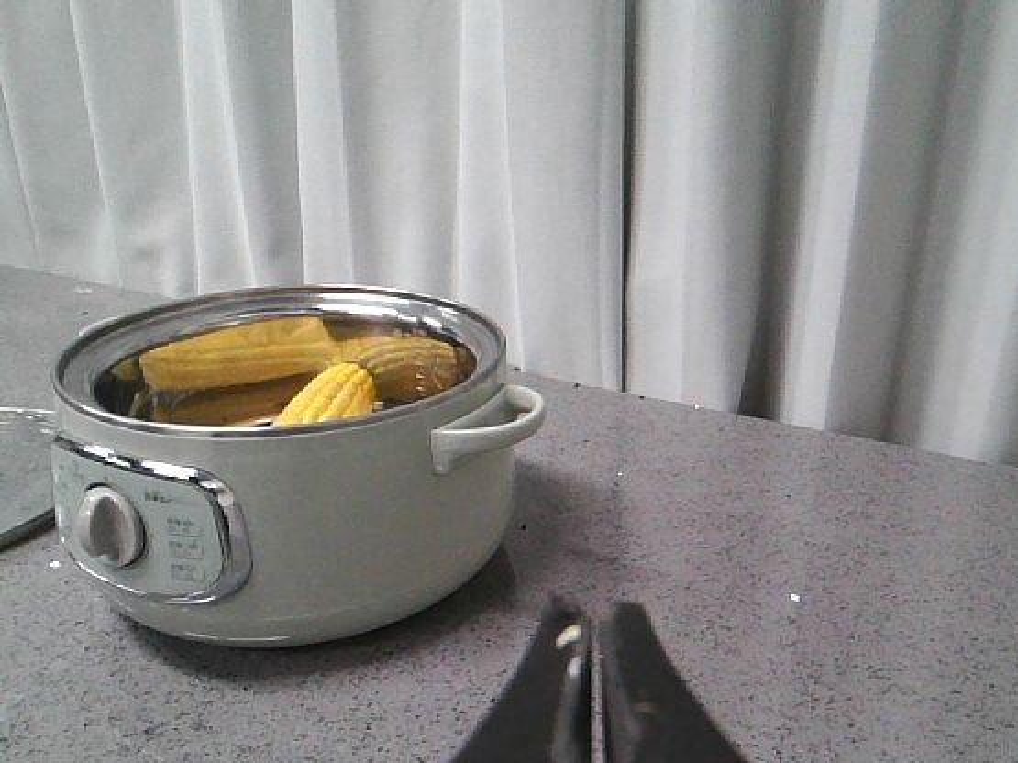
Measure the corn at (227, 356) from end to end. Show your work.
True size ≈ 12.1 cm
Edges: (143, 372), (331, 338)
Size in the image = √((331 − 143)² + (372 − 338)²) = 191 px
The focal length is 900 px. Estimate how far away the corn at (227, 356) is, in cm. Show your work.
Distance = focal length × true size / size in the image = 900 × 12.1 / 191 = 57.0 cm
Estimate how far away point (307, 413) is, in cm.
51.2
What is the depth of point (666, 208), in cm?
75.5
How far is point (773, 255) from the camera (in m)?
0.77
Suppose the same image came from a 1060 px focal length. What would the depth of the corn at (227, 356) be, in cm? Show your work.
Distance = focal length × true size / size in the image = 1060 × 12.1 / 191 = 67.2 cm
